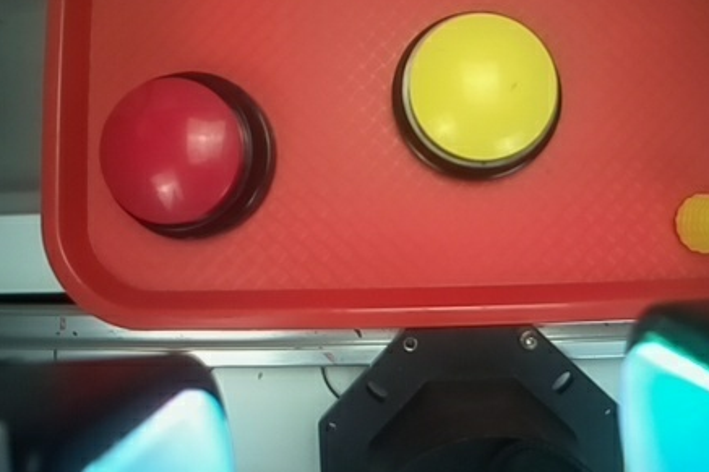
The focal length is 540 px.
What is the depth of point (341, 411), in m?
0.260
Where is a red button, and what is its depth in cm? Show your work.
Location: (171, 143)
Edges: (172, 77), (172, 224)
Apparent span = 224 - 77 = 147 px
True span ≈ 7.0 cm
Distance from the camera = focal length * true span / apparent span = 540 * 7.0 / 147 = 25.7 cm
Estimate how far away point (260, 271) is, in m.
0.279
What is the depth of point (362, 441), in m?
0.257
